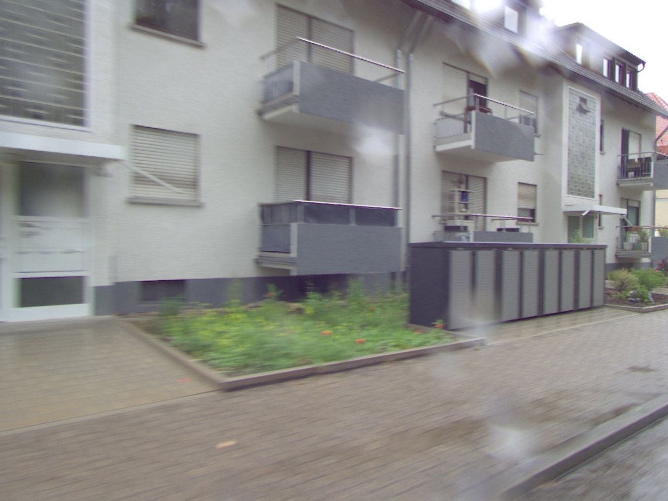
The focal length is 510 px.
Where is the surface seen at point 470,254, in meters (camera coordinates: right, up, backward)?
(2.21, -0.06, -8.02)

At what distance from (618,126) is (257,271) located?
16743mm

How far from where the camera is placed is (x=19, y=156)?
23.6ft

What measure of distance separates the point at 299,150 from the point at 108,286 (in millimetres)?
4588

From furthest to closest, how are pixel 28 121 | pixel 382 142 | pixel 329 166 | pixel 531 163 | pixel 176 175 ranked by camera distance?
pixel 531 163 > pixel 382 142 > pixel 329 166 > pixel 176 175 > pixel 28 121

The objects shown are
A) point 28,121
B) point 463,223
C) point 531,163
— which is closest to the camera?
point 28,121

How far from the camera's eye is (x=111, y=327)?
22.3 ft

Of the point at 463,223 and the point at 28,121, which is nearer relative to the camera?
the point at 28,121

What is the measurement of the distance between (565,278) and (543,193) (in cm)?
728

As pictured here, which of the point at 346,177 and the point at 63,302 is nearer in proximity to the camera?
the point at 63,302

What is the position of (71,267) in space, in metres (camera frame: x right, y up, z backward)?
(-3.84, -0.24, -7.59)

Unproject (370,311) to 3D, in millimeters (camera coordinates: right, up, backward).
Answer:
(624, -978, -8416)

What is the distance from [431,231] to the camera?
13.2 metres

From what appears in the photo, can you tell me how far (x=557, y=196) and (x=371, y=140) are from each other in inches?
309

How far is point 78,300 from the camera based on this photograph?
25.1 feet

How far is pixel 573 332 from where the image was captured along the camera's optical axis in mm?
8005

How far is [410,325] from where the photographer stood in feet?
26.1

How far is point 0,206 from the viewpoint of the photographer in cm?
705

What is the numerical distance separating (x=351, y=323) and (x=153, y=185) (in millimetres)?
4172

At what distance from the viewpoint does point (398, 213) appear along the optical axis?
12.3 metres

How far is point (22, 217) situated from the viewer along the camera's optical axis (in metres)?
7.20

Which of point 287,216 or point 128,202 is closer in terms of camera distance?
point 128,202

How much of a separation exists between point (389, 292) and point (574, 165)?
28.9 feet
